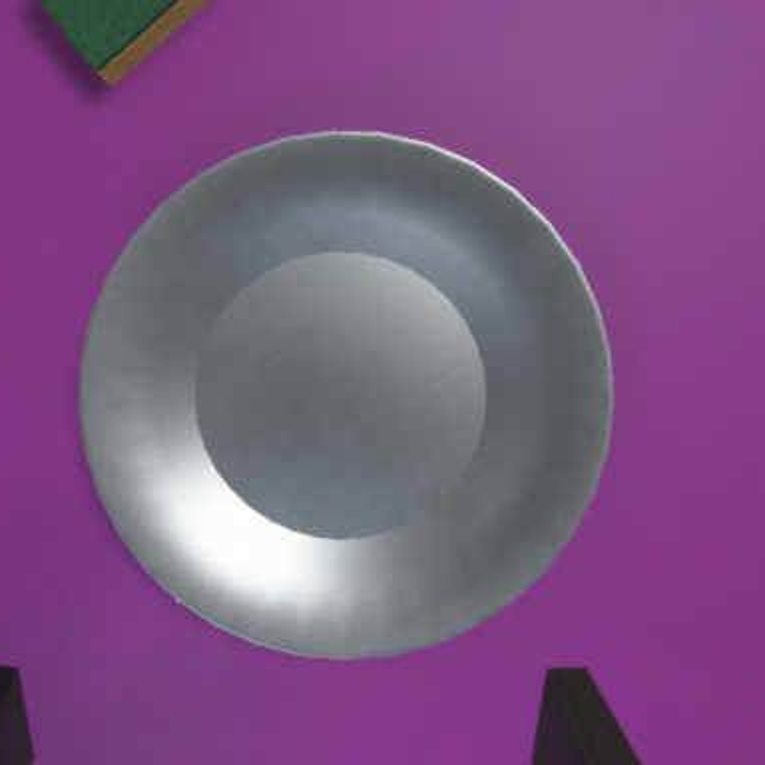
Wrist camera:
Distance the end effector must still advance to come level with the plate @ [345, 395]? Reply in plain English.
The plate @ [345, 395] lies ahead of the gripper tips, along the gripper axis, by 251 millimetres.

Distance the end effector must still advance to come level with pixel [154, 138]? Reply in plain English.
Pixel [154, 138] lies ahead of the gripper tips, along the gripper axis, by 299 millimetres.

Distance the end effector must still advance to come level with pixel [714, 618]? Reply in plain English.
Pixel [714, 618] lies ahead of the gripper tips, along the gripper axis, by 209 millimetres.

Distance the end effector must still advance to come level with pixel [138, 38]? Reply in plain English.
Pixel [138, 38] lies ahead of the gripper tips, along the gripper axis, by 290 millimetres.

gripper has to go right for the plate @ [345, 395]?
Yes.

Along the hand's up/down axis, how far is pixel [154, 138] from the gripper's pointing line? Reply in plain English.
The up/down offset of pixel [154, 138] from the tool axis, in the gripper's frame, is 55 millimetres up.

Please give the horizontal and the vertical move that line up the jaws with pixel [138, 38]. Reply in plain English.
Depth aside, aligning with pixel [138, 38] needs a move of 64 millimetres to the left and 100 millimetres up.

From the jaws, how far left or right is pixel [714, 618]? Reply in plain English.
To line the gripper up with pixel [714, 618], it needs to move 211 millimetres to the right.

